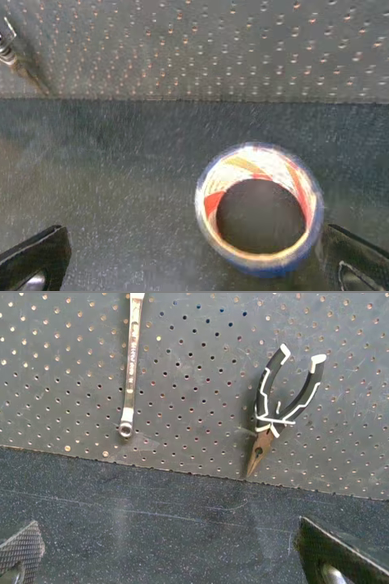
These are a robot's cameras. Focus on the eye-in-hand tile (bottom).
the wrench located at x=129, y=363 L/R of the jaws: left
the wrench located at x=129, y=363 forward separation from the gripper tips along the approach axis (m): 0.240
